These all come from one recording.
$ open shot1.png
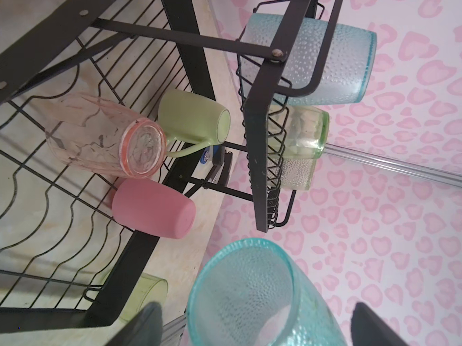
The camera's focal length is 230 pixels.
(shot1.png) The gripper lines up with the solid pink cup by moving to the left.
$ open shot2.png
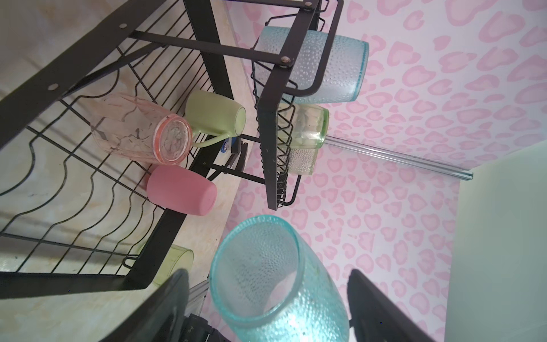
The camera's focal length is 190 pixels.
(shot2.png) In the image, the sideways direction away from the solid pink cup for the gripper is right.
